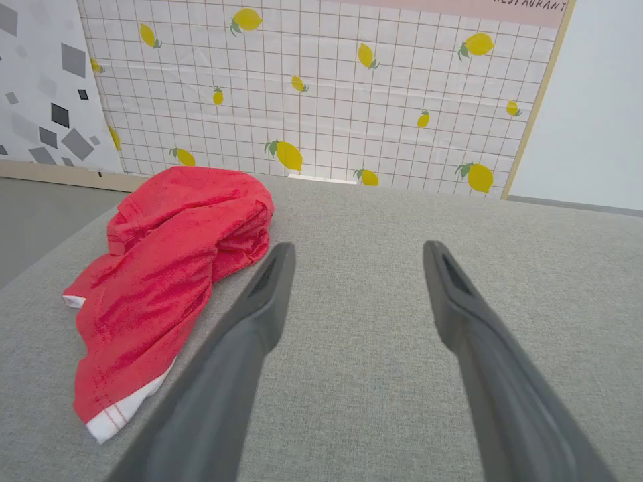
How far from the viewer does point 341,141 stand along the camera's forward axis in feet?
3.255

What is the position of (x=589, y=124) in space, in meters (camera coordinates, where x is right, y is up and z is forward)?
(0.871, 0.379, 0.987)

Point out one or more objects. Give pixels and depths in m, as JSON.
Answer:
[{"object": "garment", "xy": [166, 268], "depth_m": 0.267}]

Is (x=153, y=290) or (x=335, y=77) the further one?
(x=335, y=77)

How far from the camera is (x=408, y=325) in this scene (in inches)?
10.90

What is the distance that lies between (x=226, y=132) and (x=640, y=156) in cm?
138.2

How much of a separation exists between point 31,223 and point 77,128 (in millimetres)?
332

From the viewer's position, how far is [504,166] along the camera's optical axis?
0.944 m

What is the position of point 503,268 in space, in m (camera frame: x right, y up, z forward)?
(0.194, -0.029, 0.342)

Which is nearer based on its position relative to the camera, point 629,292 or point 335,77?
point 629,292

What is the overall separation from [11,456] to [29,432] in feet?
0.048

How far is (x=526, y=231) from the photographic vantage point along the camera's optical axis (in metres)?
0.409

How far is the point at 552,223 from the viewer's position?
0.431 metres

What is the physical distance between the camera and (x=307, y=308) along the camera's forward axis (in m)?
0.292

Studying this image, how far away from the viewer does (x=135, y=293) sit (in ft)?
0.853

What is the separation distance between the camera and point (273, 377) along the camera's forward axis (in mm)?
242

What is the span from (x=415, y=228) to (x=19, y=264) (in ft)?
3.407

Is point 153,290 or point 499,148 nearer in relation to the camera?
point 153,290
